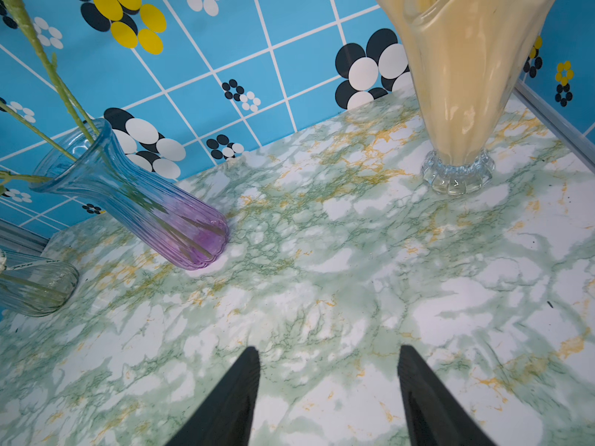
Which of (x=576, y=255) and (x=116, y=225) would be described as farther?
(x=116, y=225)

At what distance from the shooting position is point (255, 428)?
28.1 cm

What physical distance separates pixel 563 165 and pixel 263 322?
0.43m

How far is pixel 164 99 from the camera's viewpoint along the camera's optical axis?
493 mm

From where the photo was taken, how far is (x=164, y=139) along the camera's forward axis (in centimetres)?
55.9

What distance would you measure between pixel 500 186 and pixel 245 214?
1.292 ft

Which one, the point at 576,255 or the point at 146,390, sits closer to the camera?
the point at 576,255

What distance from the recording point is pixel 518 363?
0.21 meters

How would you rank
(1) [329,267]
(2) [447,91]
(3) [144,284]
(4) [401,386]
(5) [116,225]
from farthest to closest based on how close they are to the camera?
(5) [116,225]
(3) [144,284]
(1) [329,267]
(2) [447,91]
(4) [401,386]

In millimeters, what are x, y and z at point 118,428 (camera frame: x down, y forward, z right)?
(245, 349, -227)

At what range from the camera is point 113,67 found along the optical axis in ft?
1.48

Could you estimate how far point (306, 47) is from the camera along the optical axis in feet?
1.40

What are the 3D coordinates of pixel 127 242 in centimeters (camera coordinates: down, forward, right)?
(3.7, 56.5, -35.4)

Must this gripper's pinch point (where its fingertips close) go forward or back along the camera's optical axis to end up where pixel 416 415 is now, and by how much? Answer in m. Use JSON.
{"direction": "back", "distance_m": 0.030}

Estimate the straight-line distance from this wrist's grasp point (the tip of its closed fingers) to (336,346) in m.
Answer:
0.21

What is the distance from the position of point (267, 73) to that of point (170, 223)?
0.987 ft

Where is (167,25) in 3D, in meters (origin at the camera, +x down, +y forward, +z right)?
(-0.286, 0.402, -0.198)

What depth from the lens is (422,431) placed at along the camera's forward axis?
0.208ft

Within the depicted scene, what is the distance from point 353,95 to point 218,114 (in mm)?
276

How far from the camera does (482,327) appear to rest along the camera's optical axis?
238mm

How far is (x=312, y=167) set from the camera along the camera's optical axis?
0.46 metres

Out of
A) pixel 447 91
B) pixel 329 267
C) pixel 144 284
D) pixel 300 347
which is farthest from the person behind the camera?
pixel 144 284

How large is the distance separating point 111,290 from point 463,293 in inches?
22.68

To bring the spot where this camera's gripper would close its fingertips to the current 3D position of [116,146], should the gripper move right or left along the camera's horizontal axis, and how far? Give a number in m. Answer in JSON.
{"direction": "left", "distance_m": 0.218}

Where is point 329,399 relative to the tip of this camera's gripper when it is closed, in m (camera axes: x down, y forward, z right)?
(0.125, 0.169, 0.024)

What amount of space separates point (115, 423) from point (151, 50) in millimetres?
512
